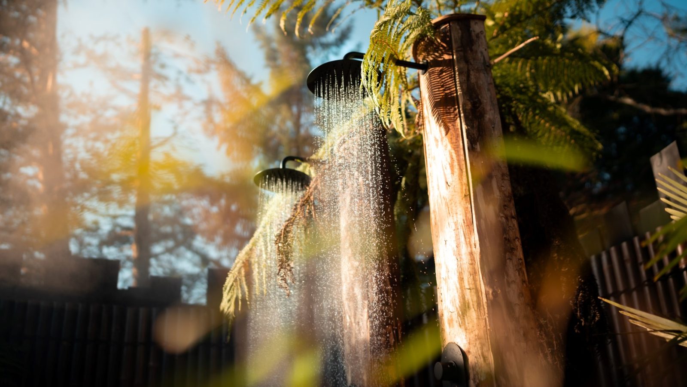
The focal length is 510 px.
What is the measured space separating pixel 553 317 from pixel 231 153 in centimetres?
928

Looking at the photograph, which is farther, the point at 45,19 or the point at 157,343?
the point at 45,19

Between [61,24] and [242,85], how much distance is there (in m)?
3.74

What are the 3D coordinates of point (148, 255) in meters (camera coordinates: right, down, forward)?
(-4.08, 1.30, 10.77)

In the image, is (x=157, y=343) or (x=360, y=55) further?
(x=157, y=343)

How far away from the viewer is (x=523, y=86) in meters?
3.12

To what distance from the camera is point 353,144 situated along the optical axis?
112 inches

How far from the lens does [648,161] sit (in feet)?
27.9

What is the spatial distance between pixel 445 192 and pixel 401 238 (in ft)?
4.20

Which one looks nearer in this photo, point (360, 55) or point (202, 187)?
point (360, 55)

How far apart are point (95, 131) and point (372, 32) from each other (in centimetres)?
1015

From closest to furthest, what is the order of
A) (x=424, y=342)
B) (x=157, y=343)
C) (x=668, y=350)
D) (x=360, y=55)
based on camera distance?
(x=360, y=55)
(x=668, y=350)
(x=424, y=342)
(x=157, y=343)

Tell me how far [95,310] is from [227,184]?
5.72 m

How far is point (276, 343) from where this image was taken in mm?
6324

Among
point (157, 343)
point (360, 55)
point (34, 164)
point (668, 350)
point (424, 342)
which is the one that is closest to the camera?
point (360, 55)

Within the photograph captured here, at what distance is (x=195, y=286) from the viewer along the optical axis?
12.6 metres

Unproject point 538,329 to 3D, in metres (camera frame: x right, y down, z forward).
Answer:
(0.65, 0.45, 1.70)

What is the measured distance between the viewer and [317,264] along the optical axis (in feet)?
19.1

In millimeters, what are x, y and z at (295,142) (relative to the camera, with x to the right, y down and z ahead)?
(-1038, -1084, 11047)

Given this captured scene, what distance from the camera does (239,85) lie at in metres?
11.1

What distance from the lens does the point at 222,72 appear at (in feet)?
36.6

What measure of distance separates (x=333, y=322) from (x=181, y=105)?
7.12 metres

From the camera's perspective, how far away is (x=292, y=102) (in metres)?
11.5
